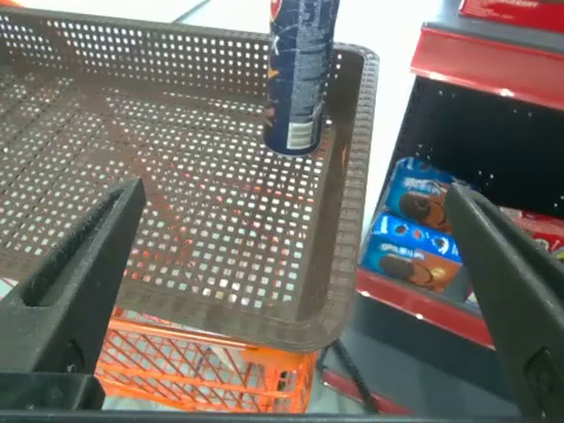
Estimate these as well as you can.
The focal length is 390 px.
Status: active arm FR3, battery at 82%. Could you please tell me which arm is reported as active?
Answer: The active arm is FR3.
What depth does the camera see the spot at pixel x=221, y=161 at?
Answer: That's 42 cm.
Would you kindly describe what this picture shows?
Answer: A gripper's two dark fingers frame a brown perforated basket holding a dark blue cylindrical can, with an orange wire basket below and shelves of packaged goods on the right.
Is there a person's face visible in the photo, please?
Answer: No, there isn't.
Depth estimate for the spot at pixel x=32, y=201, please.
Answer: About 37 cm.
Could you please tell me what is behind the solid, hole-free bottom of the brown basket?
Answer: The bottom of the brown basket isn't solid; it is covered in small holes.
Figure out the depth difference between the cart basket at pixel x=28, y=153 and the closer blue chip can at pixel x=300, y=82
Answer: Just about 7 cm.
